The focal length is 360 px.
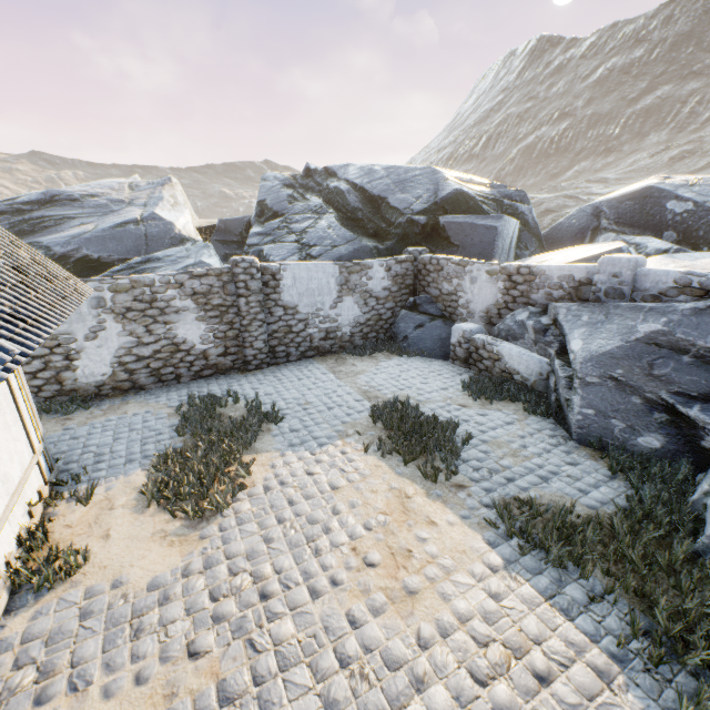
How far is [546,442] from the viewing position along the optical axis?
22.1ft

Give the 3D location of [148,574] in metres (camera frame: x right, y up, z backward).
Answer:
(-2.50, -2.65, -4.29)

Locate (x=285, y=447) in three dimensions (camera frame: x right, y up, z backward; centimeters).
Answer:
(-132, -176, -676)

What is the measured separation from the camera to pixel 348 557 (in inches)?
175

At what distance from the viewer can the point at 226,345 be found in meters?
10.1

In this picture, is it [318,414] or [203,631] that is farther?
[318,414]

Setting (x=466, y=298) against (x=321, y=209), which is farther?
(x=321, y=209)

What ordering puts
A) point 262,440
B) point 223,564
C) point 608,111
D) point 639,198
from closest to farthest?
point 223,564, point 262,440, point 639,198, point 608,111

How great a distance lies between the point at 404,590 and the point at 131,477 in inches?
190

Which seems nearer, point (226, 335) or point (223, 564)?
point (223, 564)

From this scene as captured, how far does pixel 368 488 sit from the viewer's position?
563cm

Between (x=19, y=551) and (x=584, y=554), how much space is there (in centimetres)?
675

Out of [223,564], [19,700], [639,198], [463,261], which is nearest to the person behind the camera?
[19,700]

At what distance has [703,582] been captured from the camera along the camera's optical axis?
3.99 meters

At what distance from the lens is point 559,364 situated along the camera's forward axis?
24.8ft

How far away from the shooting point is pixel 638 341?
6.23 meters

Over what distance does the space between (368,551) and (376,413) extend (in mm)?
3339

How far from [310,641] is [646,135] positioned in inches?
3210

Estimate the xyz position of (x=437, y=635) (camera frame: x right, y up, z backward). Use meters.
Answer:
(0.83, -2.82, -3.58)

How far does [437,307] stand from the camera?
1195cm

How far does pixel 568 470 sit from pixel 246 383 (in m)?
7.63

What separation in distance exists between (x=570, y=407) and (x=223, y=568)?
6414mm

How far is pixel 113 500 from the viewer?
5496mm
